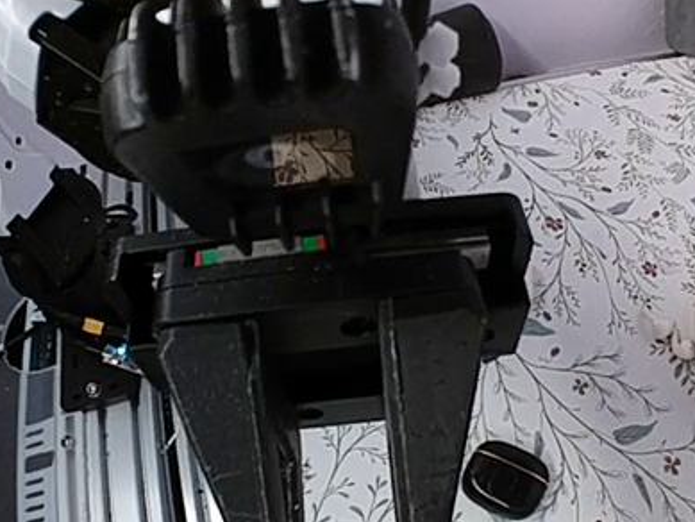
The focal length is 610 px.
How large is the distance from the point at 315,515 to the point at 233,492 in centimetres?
28.8

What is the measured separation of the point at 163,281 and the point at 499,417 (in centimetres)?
32.0

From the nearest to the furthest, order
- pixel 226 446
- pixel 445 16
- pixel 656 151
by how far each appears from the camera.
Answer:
pixel 226 446 → pixel 656 151 → pixel 445 16

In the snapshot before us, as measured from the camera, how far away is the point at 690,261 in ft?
1.485

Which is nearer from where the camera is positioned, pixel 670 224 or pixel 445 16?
pixel 670 224

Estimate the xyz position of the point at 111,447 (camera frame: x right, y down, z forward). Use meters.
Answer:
(-0.180, 0.138, 0.423)

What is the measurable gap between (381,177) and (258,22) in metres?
0.031

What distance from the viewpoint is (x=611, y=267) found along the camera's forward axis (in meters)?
0.461

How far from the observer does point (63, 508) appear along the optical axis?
15.51 inches

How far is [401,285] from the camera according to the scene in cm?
12.5

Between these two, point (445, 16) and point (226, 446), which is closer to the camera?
point (226, 446)

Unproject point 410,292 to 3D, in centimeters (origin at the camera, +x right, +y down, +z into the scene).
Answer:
(1.3, 0.6, 12.4)

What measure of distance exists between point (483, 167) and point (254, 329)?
461 mm

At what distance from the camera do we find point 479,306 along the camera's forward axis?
122mm

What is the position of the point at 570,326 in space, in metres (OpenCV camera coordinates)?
(0.167, 0.047, 0.434)

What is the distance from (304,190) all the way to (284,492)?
6.6cm

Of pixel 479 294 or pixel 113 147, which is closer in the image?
pixel 113 147

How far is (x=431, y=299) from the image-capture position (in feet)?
0.403

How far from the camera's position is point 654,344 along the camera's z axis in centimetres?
41.2

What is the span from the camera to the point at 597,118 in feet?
1.881

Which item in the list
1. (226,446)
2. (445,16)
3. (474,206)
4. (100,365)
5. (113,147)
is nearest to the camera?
(113,147)

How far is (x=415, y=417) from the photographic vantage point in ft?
0.375
